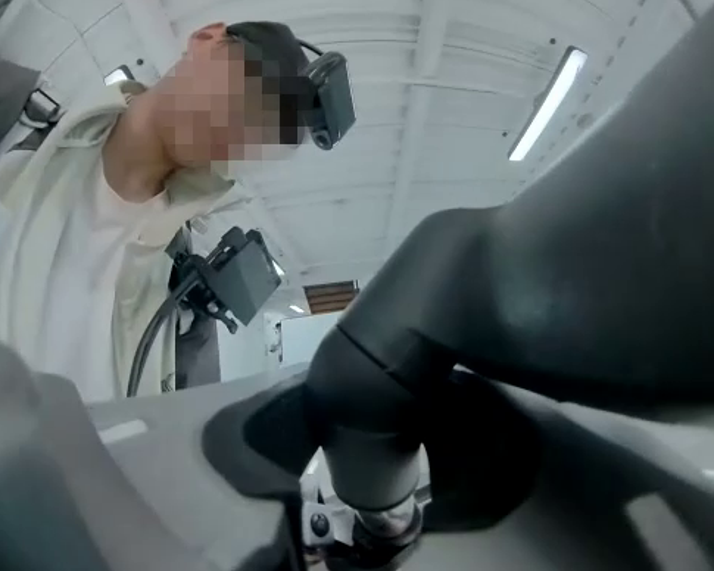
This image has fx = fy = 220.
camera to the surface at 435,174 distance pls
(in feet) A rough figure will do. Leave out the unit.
7

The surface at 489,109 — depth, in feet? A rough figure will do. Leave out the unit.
5

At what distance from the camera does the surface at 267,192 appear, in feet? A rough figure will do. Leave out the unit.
8

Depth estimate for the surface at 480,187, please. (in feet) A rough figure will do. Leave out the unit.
8

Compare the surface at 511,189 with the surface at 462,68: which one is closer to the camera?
surface at 462,68

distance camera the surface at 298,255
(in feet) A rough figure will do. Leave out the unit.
13

